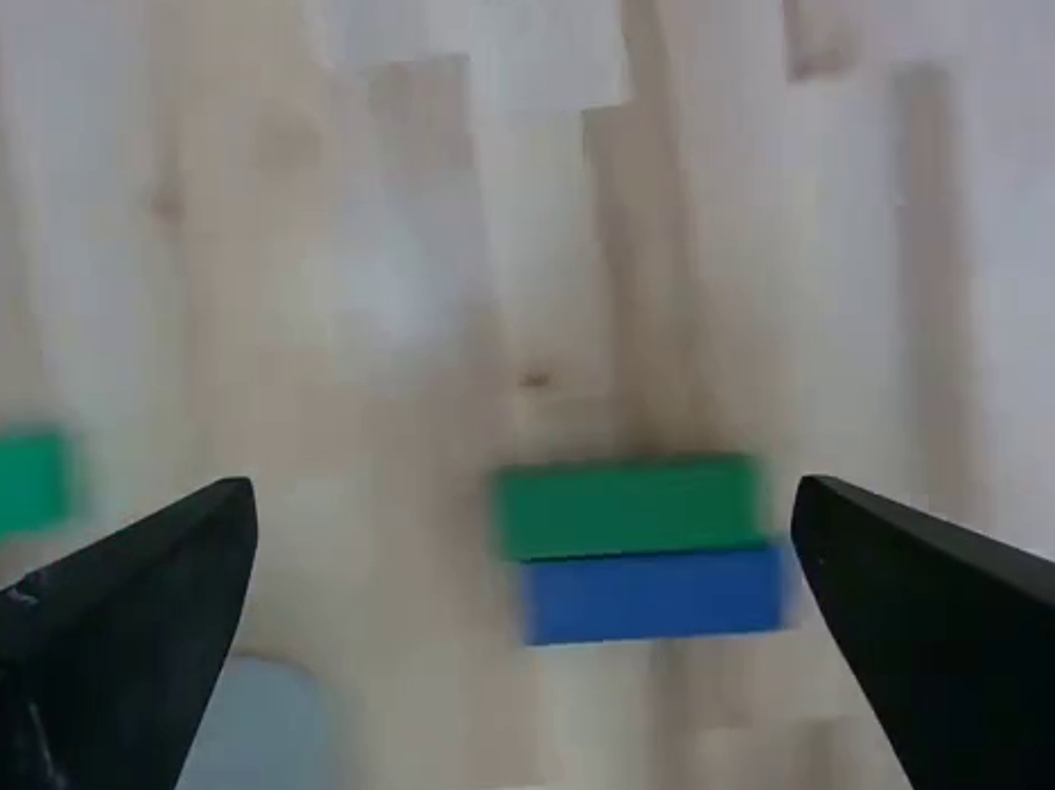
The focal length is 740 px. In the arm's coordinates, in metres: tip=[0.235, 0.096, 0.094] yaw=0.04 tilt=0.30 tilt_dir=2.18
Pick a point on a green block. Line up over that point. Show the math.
Green block: pixel (635, 506)
Spot straight below the gripper: (569, 415)
Gap right in the picture ≈ 0.018 m
Gap up in the picture ≈ -0.023 m
Picture right, in the arm's axes = (cos(yaw), sin(yaw)) = (cos(0.04), sin(0.04)) = (0.999, 0.040)
Picture up, in the arm's axes = (-sin(yaw), cos(yaw)) = (-0.040, 0.999)
Move = gap right × picture right + gap up × picture up = 0.018 × (0.999, 0.040) + (-0.023) × (-0.040, 0.999) = (0.019, -0.022) m
New position = tip + move = (0.235, 0.096) + (0.019, -0.022) = (0.254, 0.074) m
Distance to move = √(0.019² + (-0.022)²) = 0.029 m
Lined up already (within 0.02 m)? 0.029 ≥ 0.02, so no
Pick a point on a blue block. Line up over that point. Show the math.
Blue block: pixel (685, 594)
Spot straight below the gripper: (569, 415)
Gap right in the picture ≈ 0.032 m
Gap up in the picture ≈ -0.046 m
Picture right, in the arm's axes = (cos(yaw), sin(yaw)) = (cos(0.04), sin(0.04)) = (0.999, 0.040)
Picture up, in the arm's axes = (-sin(yaw), cos(yaw)) = (-0.040, 0.999)
Move = gap right × picture right + gap up × picture up = 0.032 × (0.999, 0.040) + (-0.046) × (-0.040, 0.999) = (0.034, -0.045) m
New position = tip + move = (0.235, 0.096) + (0.034, -0.045) = (0.269, 0.051) m
Distance to move = √(0.034² + (-0.045)²) = 0.056 m
Lined up already (within 0.02 m)? 0.056 ≥ 0.02, so no
